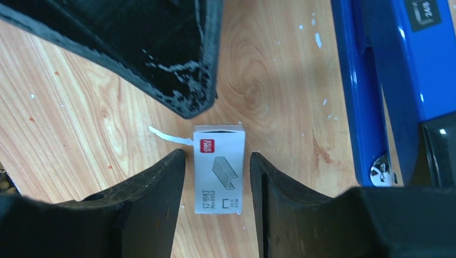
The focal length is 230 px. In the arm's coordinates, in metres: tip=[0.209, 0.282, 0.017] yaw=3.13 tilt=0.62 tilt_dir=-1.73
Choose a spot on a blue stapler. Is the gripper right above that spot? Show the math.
Blue stapler: pixel (371, 81)
Going straight down, the gripper lands at: (216, 155)
Error right in the image ≈ 0.093 m
Error up in the image ≈ 0.046 m
Image right, in the arm's axes = (cos(yaw), sin(yaw)) = (cos(3.13), sin(3.13)) = (-1.000, 0.012)
Image up, in the arm's axes = (-sin(yaw), cos(yaw)) = (-0.012, -1.000)
Move = error right × image right + error up × image up = 0.093 × (-1.000, 0.012) + 0.046 × (-0.012, -1.000) = (-0.094, -0.045) m
Target = tip + move = (0.209, 0.282) + (-0.094, -0.045) = (0.115, 0.237) m
Length of the move = √((-0.094)² + (-0.045)²) = 0.104 m
Lined up (within 0.02 m)? 0.104 ≥ 0.02, so no
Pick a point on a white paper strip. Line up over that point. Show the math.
White paper strip: pixel (166, 137)
Going straight down, the gripper lands at: (216, 155)
Error right in the image ≈ -0.031 m
Error up in the image ≈ 0.013 m
Image right, in the arm's axes = (cos(yaw), sin(yaw)) = (cos(3.13), sin(3.13)) = (-1.000, 0.012)
Image up, in the arm's axes = (-sin(yaw), cos(yaw)) = (-0.012, -1.000)
Move = error right × image right + error up × image up = -0.031 × (-1.000, 0.012) + 0.013 × (-0.012, -1.000) = (0.031, -0.013) m
Target = tip + move = (0.209, 0.282) + (0.031, -0.013) = (0.240, 0.269) m
Length of the move = √(0.031² + (-0.013)²) = 0.034 m
Lined up to begin with (within 0.02 m)? 0.034 ≥ 0.02, so no
